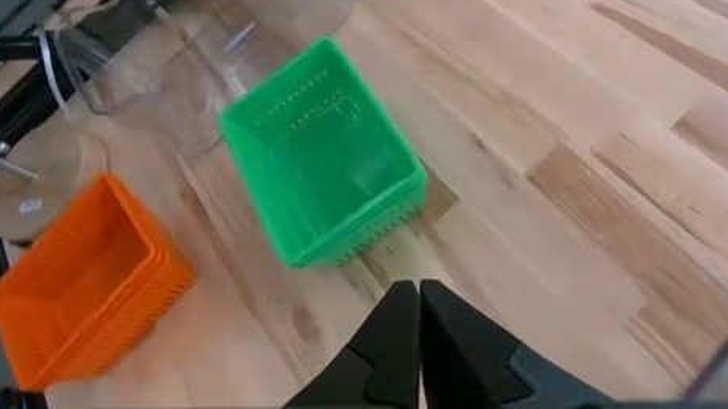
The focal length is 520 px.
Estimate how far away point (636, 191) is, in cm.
34.2
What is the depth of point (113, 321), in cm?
40.5
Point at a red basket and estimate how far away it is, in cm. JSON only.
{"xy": [94, 284], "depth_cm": 47.5}
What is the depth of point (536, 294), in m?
0.34
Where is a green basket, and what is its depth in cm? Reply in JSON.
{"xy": [322, 172], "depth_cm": 43.3}
